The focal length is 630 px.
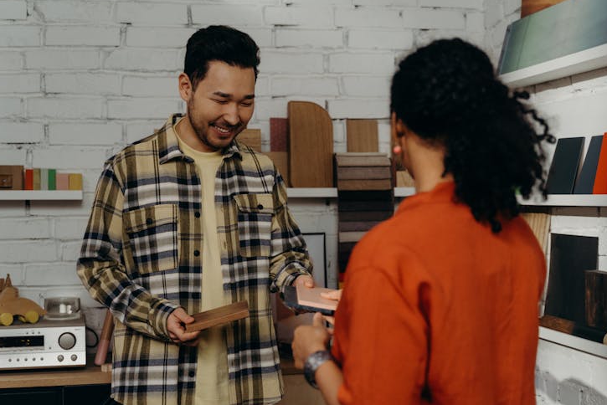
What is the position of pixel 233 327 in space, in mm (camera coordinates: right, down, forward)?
(-191, 340, 1713)

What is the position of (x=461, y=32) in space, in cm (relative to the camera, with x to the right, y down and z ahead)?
(68, -73, 270)

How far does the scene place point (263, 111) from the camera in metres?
2.59

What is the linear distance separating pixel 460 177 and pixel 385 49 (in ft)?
6.18

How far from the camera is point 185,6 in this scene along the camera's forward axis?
2.53 m

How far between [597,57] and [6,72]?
2110 mm

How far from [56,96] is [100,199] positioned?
1.00m

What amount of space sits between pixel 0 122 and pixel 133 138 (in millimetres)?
510

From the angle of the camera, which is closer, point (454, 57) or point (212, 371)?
point (454, 57)

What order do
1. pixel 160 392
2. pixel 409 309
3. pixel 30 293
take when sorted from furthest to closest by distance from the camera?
1. pixel 30 293
2. pixel 160 392
3. pixel 409 309

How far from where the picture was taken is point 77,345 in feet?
7.18

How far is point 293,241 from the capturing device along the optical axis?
188 centimetres

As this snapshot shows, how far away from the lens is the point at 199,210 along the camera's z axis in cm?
173

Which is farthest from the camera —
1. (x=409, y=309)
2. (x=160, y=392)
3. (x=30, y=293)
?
(x=30, y=293)

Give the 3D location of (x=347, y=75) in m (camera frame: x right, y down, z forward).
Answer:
(0.19, -0.53, 2.64)

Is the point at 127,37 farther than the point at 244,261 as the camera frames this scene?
Yes

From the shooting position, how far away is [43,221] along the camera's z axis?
8.15 ft

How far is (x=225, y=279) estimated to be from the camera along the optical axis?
171cm

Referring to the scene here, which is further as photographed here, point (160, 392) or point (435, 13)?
point (435, 13)

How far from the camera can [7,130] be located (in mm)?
2465

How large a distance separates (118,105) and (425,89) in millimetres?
1865

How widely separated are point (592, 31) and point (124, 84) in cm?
170

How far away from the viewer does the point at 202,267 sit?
5.60 ft
